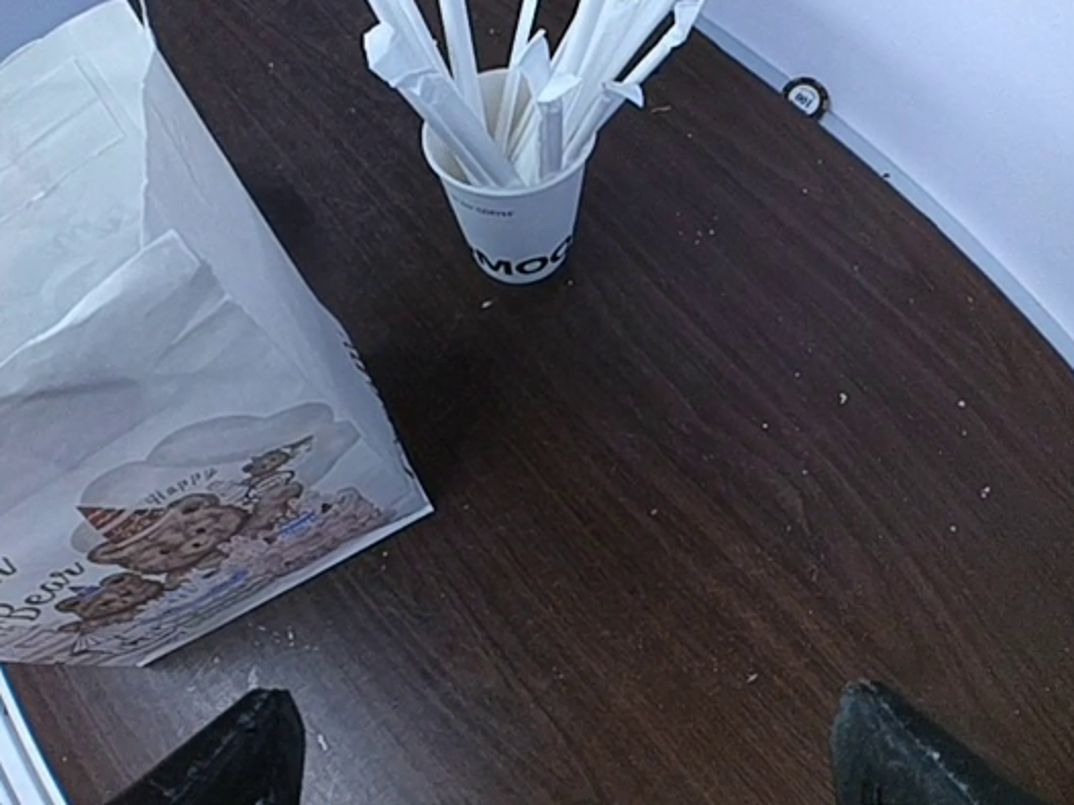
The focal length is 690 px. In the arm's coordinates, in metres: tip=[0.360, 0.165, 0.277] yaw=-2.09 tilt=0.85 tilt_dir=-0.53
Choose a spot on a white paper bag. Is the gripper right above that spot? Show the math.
White paper bag: pixel (159, 445)
Where the gripper would land: (563, 688)
Error right in the picture ≈ -0.113 m
Error up in the picture ≈ 0.065 m
Picture right, in the arm's axes = (cos(yaw), sin(yaw)) = (cos(-2.09), sin(-2.09)) = (-0.496, -0.868)
Picture up, in the arm's axes = (-sin(yaw), cos(yaw)) = (0.868, -0.496)
Move = error right × picture right + error up × picture up = -0.113 × (-0.496, -0.868) + 0.065 × (0.868, -0.496) = (0.112, 0.066) m
Goal = tip + move = (0.360, 0.165) + (0.112, 0.066) = (0.472, 0.231) m
Length of the move = √(0.112² + 0.066²) = 0.130 m
Lined up (within 0.02 m)? 0.130 ≥ 0.02, so no
